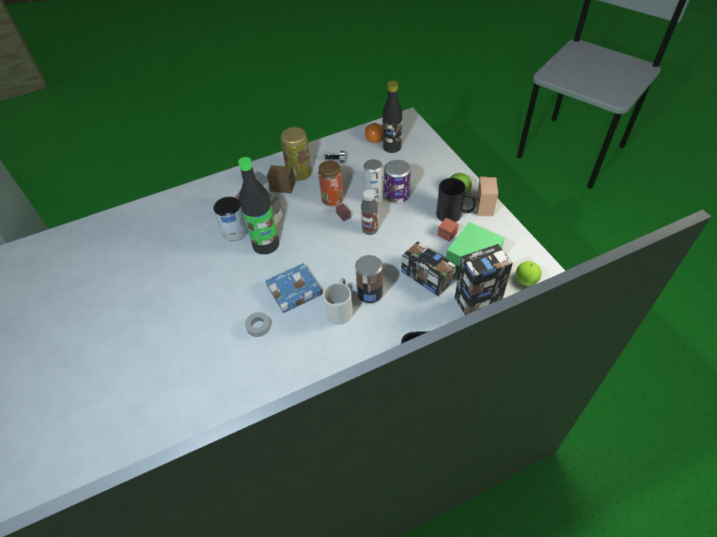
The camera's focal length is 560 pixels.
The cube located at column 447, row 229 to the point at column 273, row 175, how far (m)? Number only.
0.53

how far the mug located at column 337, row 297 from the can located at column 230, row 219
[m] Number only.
0.37

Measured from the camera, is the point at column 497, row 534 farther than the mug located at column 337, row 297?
Yep

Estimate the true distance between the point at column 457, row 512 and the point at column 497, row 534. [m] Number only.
0.14

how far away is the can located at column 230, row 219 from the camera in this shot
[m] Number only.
1.49

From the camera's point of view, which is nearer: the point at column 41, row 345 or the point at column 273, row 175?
point at column 41, row 345

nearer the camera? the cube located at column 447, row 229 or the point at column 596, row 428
cube located at column 447, row 229

